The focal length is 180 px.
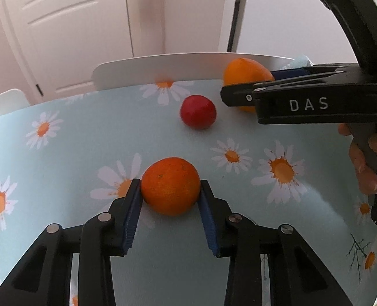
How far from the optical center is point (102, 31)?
29.07 inches

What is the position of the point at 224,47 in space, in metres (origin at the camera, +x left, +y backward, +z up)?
(-0.062, -0.245, 0.166)

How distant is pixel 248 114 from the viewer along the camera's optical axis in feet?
0.594

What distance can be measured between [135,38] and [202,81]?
0.916 m

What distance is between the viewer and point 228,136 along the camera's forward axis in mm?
163

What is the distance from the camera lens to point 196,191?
0.351 feet

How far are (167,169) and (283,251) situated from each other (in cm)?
7.8

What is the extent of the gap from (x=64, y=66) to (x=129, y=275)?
48.49 inches

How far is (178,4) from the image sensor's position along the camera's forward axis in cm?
41.8

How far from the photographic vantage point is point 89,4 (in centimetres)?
57.0

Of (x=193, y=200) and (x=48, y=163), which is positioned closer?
(x=193, y=200)

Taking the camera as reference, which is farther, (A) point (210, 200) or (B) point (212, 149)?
(B) point (212, 149)

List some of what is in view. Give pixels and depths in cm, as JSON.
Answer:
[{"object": "red fruit", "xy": [197, 111], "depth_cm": 14.7}, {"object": "small orange", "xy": [170, 185], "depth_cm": 10.0}]

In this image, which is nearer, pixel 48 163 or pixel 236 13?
pixel 48 163

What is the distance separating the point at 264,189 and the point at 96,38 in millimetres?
1095

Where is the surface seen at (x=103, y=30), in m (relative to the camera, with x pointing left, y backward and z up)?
(0.462, -0.734, 0.682)

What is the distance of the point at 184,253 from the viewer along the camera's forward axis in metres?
0.108

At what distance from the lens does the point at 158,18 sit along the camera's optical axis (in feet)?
2.509
